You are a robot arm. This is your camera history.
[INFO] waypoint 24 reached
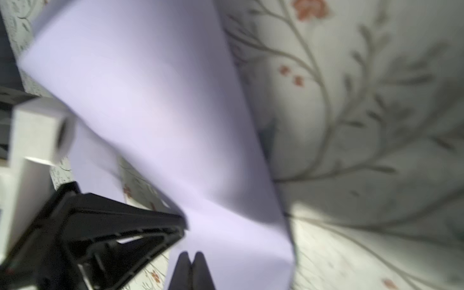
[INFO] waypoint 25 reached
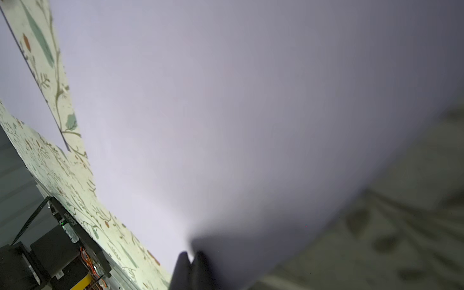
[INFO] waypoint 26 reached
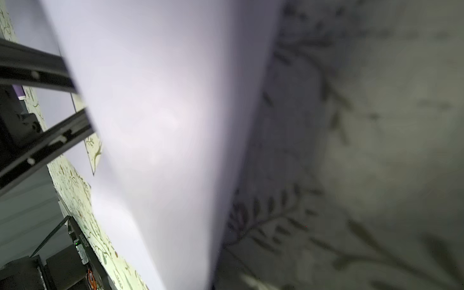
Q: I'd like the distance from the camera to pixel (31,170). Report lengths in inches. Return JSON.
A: {"result_in": 2.5}
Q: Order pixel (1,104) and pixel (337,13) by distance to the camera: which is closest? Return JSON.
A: {"result": "pixel (337,13)"}
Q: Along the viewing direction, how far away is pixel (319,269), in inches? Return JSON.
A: {"result_in": 2.4}
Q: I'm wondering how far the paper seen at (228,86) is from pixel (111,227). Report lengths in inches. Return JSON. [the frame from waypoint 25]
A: {"result_in": 7.3}
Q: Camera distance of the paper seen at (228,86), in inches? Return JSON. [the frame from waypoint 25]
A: {"result_in": 1.9}
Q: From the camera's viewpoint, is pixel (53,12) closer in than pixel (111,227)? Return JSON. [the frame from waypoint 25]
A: {"result": true}
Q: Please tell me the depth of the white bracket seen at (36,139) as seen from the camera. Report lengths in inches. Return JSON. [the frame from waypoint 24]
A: {"result_in": 3.6}
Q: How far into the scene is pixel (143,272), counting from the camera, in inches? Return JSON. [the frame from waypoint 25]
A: {"result_in": 7.1}
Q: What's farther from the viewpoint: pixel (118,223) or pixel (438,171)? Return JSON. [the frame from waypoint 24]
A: {"result": "pixel (118,223)"}
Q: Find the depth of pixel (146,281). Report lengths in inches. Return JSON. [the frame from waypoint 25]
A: {"result_in": 7.5}
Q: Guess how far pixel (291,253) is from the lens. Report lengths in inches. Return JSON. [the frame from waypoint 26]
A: {"result_in": 2.5}
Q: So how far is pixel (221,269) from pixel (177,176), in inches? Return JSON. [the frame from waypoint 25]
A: {"result_in": 1.7}
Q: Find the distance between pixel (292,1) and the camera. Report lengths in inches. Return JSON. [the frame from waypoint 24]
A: {"result_in": 3.3}
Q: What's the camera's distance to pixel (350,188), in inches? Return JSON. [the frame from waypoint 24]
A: {"result_in": 3.6}
